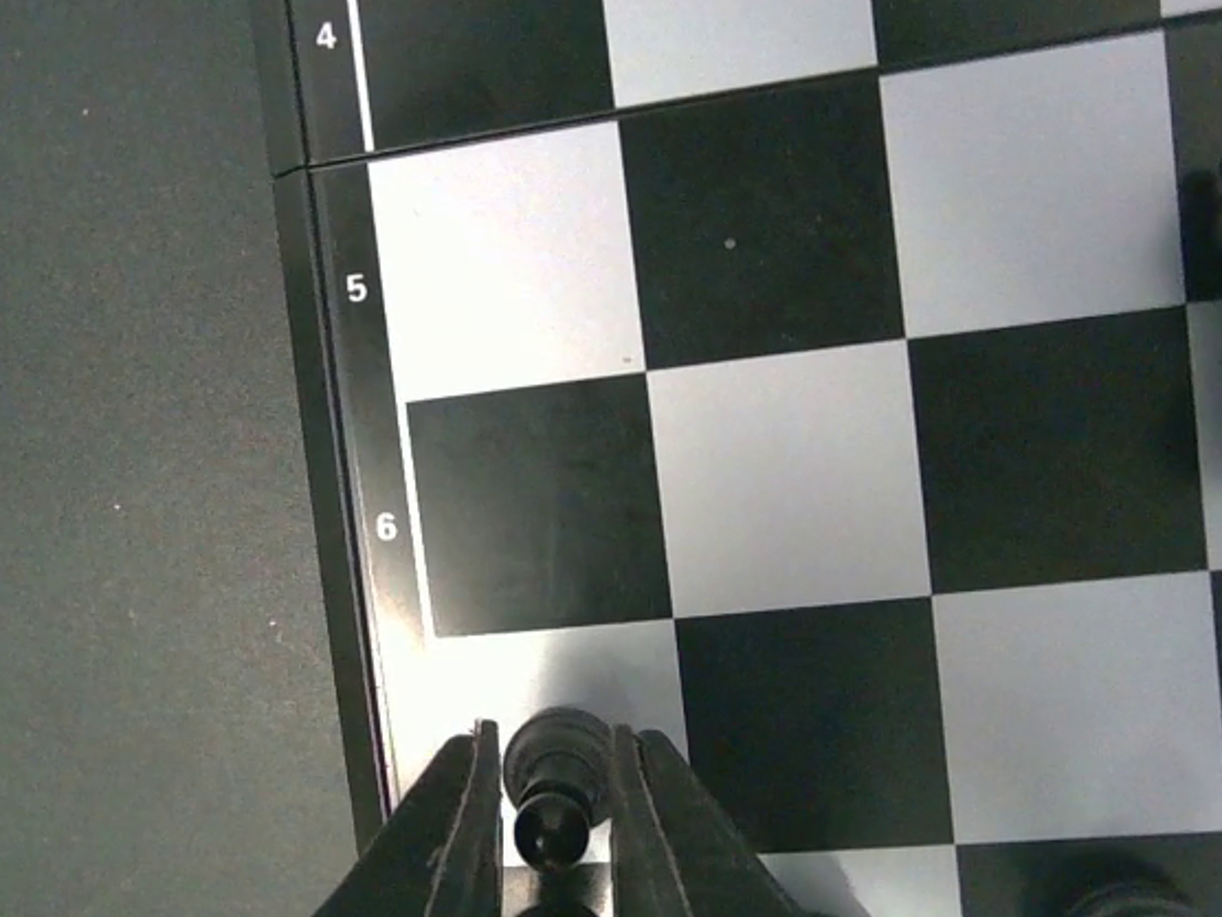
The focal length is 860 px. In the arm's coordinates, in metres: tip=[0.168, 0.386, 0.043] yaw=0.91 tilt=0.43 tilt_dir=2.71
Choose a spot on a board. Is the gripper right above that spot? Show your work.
Board: at (765, 304)
Going straight down, the gripper lands at: (567, 727)
Error right in the picture ≈ 0.025 m
Error up in the picture ≈ 0.054 m
Picture right, in the arm's axes = (cos(yaw), sin(yaw)) = (cos(0.91), sin(0.91)) = (0.614, 0.790)
Picture up, in the arm's axes = (-sin(yaw), cos(yaw)) = (-0.790, 0.614)
Move = error right × picture right + error up × picture up = 0.025 × (0.614, 0.790) + 0.054 × (-0.790, 0.614) = (-0.027, 0.053) m
New position = tip + move = (0.168, 0.386) + (-0.027, 0.053) = (0.141, 0.439) m
Distance to move = √((-0.027)² + 0.053²) = 0.059 m
Lined up (within 0.02 m)? 0.059 ≥ 0.02, so no
